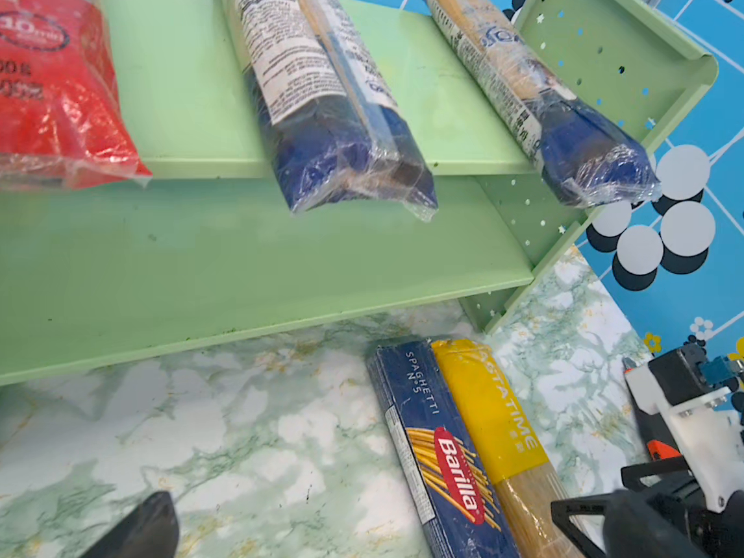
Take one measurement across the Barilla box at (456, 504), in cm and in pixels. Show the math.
True size ~ 7.0 cm
Opposite edges: (419, 518), (491, 492)
Apparent size = sqrt((491 - 419)**2 + (518 - 492)**2) = 77 px
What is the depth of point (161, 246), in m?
0.34
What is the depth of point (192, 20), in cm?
26.3
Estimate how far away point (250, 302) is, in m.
0.34
